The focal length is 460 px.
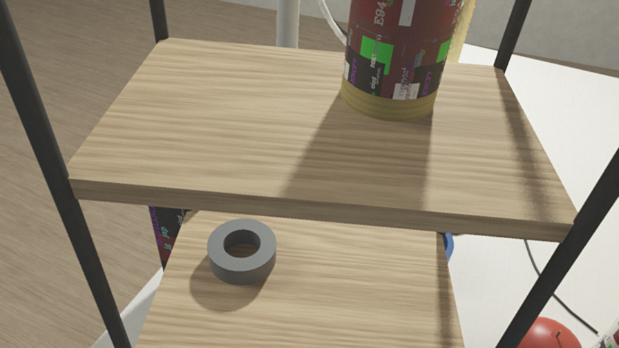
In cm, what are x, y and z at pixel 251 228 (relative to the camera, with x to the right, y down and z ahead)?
(-5.1, 4.8, 40.6)

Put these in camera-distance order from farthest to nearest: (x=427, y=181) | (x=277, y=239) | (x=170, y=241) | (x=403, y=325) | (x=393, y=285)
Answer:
(x=170, y=241)
(x=277, y=239)
(x=393, y=285)
(x=403, y=325)
(x=427, y=181)

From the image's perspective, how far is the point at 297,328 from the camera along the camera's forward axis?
0.356 m

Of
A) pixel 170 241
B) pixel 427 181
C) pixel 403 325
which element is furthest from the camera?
pixel 170 241

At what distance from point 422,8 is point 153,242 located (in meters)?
1.518

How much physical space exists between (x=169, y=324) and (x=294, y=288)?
0.332 feet

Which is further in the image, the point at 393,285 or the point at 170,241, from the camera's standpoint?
the point at 170,241

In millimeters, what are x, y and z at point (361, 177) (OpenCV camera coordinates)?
(26, 2, 228)

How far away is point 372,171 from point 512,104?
12.1cm

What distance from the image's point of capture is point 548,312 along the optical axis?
1.974 ft

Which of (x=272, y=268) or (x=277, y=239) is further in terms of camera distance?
(x=277, y=239)

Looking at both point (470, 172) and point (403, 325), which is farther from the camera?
point (403, 325)

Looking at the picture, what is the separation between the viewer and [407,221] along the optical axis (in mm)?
218

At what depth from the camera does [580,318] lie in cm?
59.2

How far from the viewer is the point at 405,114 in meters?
0.265

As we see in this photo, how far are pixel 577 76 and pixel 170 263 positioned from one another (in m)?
1.104

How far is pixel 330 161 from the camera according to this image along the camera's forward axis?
9.29 inches

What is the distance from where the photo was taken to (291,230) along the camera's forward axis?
43.3cm

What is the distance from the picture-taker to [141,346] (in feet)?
1.106

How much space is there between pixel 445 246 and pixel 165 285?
39.2cm

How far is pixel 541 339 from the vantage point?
48.9cm

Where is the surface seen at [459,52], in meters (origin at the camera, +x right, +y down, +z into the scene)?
(0.291, -0.236, 0.897)

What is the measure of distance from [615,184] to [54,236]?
5.655 feet
